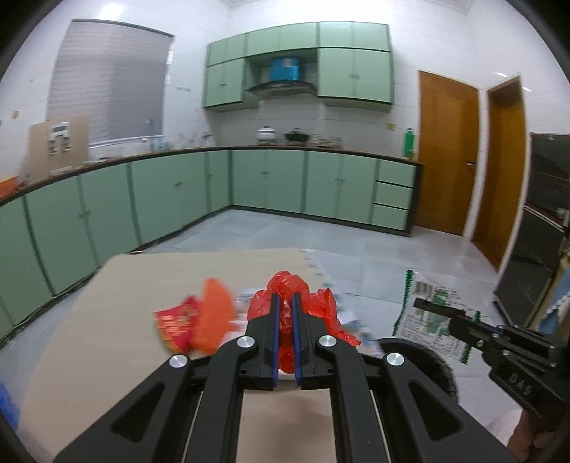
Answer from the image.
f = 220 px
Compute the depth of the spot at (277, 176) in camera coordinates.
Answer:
2.26 m
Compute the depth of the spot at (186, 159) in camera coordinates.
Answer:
1.74 m
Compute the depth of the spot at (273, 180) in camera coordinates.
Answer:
2.29 m
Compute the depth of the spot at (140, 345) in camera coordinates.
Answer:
0.24 m
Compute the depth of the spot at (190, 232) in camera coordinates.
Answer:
1.91 m
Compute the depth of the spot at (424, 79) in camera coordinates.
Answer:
1.60 m
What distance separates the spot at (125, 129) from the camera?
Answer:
1.44 m
